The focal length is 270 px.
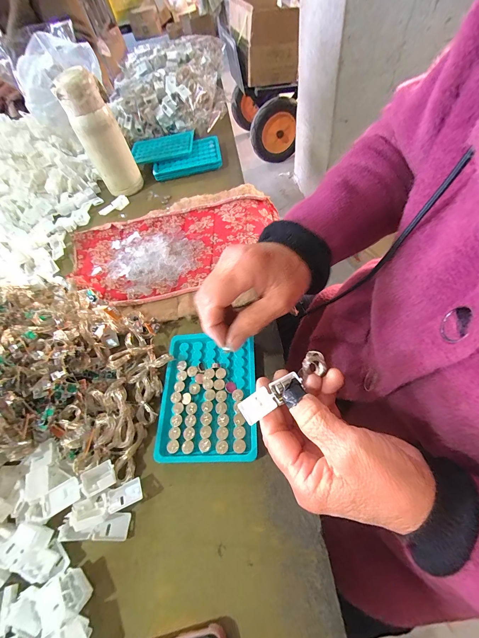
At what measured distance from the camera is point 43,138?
1.779ft

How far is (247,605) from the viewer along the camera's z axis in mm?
199

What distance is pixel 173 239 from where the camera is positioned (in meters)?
0.419

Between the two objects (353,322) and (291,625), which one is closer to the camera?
(291,625)

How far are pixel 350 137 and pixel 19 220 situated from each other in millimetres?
1150

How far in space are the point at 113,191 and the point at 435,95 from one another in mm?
495

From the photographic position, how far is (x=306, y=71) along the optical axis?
43.65 inches

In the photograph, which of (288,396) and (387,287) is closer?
(288,396)

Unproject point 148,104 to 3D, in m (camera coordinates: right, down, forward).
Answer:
(-0.181, -0.427, 0.547)

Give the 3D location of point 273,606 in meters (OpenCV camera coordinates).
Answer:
(0.025, 0.206, 0.197)

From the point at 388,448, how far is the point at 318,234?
0.610ft

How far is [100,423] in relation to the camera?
0.857ft

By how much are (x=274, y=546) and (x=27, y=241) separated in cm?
54.6

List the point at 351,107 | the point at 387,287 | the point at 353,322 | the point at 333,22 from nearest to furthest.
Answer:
the point at 387,287 < the point at 353,322 < the point at 333,22 < the point at 351,107

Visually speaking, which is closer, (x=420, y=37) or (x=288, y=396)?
(x=288, y=396)

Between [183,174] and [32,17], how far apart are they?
0.884m

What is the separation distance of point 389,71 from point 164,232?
1.077m

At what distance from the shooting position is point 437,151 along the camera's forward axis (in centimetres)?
22.4

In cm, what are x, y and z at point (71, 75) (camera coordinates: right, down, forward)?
(-24.1, -35.0, 39.4)

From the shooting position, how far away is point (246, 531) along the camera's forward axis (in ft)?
0.733

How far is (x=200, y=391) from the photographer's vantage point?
277 millimetres

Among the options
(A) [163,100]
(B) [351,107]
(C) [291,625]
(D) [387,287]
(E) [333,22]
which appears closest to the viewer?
(C) [291,625]

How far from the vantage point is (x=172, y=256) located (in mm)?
397
